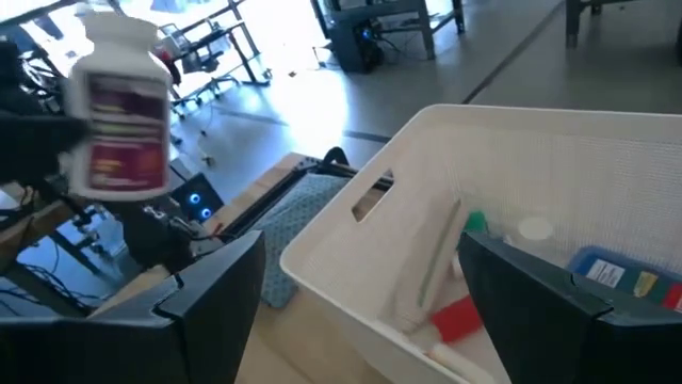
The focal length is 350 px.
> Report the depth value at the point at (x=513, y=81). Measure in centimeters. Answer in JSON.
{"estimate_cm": 255.3}
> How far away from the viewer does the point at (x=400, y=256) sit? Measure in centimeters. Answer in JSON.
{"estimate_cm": 46.8}
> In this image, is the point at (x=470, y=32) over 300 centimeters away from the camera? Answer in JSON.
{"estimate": true}
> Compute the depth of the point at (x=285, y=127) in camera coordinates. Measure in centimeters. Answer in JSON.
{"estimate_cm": 341.7}
